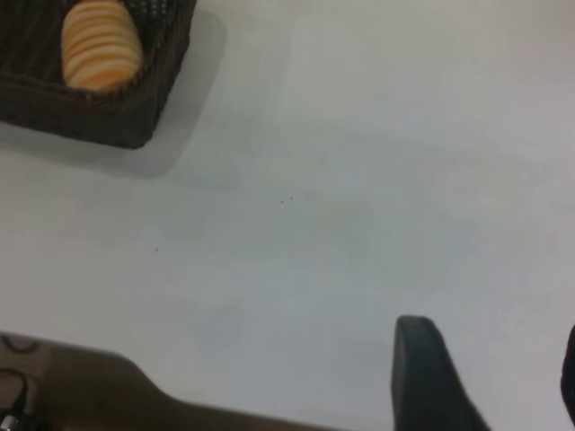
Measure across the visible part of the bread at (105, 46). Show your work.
True size ≈ 6.5 cm
Edges: (61, 46), (141, 46)
Size in pixels = 141 − 61 = 80 px
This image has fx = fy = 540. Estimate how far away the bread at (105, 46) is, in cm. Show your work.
Depth = focal length × true size ÷ size in pixels = 540 × 6.5 ÷ 80 = 43.9 cm
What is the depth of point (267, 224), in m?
0.462
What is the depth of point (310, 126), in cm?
50.5
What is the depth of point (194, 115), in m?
0.507
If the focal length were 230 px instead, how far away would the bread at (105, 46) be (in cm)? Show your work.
Depth = focal length × true size ÷ size in pixels = 230 × 6.5 ÷ 80 = 18.7 cm
